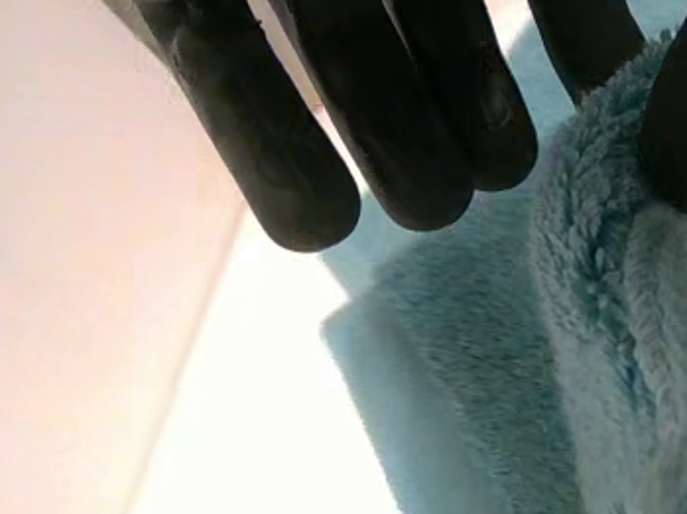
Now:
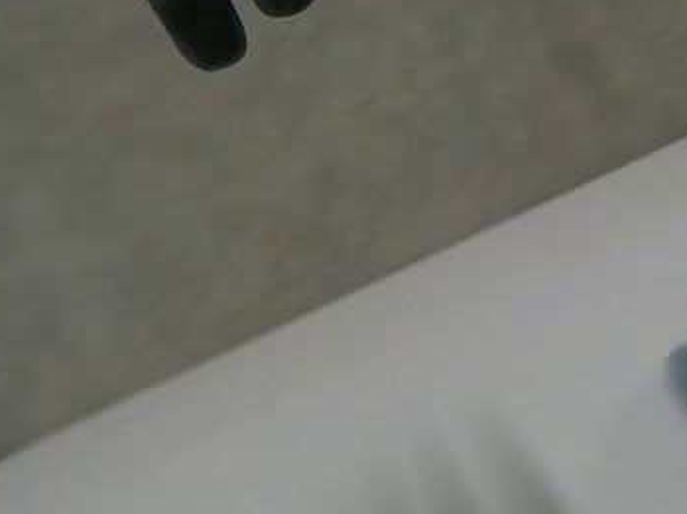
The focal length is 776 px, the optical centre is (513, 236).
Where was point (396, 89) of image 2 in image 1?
out of view
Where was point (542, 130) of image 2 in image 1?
out of view
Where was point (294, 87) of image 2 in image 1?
out of view
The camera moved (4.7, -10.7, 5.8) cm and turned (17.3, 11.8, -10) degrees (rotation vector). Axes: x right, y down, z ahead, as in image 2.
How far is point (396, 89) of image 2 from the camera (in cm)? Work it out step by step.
Match in image 1: out of view, so can't triangulate
Depth by eye ~ 64.7 cm
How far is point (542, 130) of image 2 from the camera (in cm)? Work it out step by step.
Match in image 1: out of view, so can't triangulate
Depth by eye ~ 69.1 cm
